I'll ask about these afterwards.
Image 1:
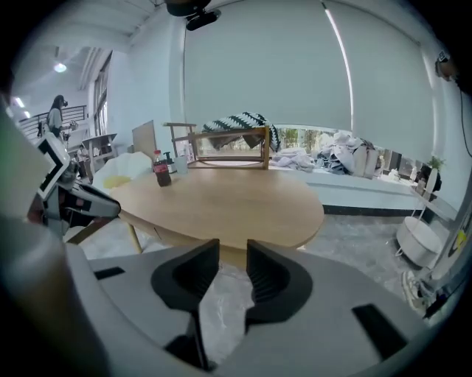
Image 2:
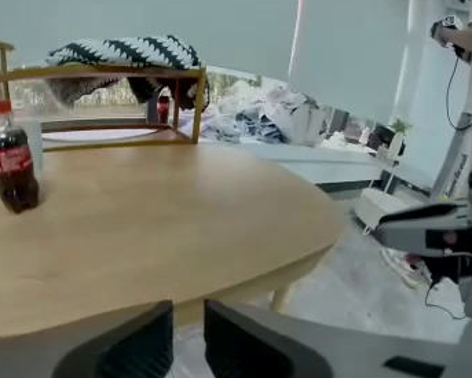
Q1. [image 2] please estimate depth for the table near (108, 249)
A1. Roughly 201 mm.

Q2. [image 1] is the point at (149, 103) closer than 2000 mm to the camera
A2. yes

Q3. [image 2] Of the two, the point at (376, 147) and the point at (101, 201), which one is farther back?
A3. The point at (376, 147), by depth.

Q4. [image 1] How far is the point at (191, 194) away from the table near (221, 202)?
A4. Approximately 133 mm.

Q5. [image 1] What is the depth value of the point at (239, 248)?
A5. 176 mm from the camera.

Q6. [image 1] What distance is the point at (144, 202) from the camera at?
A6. Its depth is about 328 mm.

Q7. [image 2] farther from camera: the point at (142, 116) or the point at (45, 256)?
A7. Probably the point at (142, 116).

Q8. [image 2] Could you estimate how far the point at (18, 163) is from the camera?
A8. 180 mm from the camera.

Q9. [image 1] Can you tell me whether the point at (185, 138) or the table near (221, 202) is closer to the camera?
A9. the table near (221, 202)

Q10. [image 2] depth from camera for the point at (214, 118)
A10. I'd say 1067 mm.

